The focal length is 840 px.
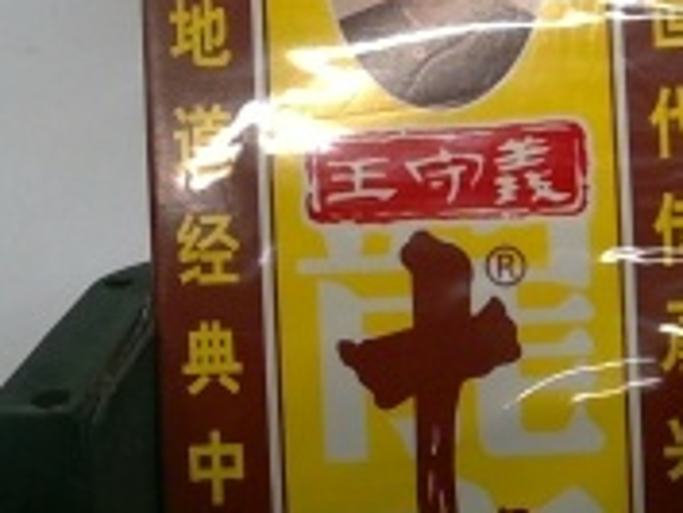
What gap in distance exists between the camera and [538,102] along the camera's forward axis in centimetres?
8.1

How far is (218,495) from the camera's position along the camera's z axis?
80 mm

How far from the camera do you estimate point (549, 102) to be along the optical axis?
0.081 metres

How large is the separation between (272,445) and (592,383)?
0.031 metres

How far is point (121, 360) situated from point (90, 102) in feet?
0.685

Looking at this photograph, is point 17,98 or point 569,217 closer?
point 569,217

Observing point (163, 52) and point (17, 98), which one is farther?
point (17, 98)

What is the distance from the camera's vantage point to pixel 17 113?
263 mm

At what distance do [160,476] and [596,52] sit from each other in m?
0.059

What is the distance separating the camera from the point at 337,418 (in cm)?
8.1

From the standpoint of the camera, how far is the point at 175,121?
0.082m

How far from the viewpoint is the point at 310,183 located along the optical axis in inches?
3.22

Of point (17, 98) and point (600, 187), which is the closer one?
point (600, 187)

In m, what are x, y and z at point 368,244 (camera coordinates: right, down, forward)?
(0.003, -0.001, 0.081)

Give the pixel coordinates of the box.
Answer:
[434,291]

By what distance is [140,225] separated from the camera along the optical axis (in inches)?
9.21

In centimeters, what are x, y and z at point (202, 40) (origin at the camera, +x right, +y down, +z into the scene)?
(-1.3, -2.1, 8.2)
